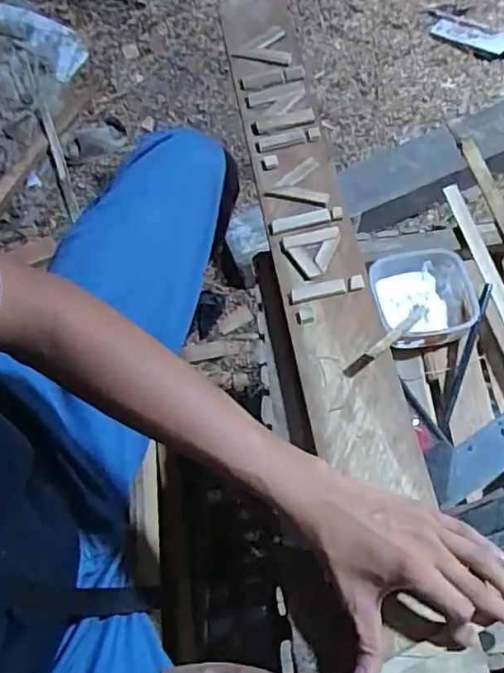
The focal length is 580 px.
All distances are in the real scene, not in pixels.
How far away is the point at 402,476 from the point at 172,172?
1.342ft

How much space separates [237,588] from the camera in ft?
2.686

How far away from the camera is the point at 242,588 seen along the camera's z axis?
817 millimetres

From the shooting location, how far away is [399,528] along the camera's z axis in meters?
0.402

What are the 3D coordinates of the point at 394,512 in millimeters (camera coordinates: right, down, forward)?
(106, 130, 414)

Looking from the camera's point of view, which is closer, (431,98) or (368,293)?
(368,293)

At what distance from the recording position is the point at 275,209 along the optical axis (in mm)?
588

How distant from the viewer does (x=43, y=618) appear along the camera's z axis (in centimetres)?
51.1

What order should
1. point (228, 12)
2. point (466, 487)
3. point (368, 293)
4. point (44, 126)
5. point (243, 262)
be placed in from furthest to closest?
point (44, 126)
point (243, 262)
point (228, 12)
point (368, 293)
point (466, 487)

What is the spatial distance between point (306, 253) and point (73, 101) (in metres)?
0.869

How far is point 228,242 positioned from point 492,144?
515 millimetres

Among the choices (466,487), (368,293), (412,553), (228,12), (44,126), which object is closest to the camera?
(412,553)

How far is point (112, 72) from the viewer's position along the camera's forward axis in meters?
1.251

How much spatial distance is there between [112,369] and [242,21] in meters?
0.518

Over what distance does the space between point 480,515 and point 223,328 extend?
2.063ft

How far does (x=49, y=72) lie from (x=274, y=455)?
3.652ft

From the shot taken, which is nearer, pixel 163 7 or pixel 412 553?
pixel 412 553

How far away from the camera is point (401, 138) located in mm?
1150

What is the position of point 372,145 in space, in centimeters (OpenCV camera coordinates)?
(24.3, -37.5, 114.0)

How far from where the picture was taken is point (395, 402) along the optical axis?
496 mm

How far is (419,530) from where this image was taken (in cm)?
40.0

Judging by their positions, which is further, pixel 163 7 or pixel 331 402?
pixel 163 7

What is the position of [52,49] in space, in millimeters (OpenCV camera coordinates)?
(-410, -600, 1282)
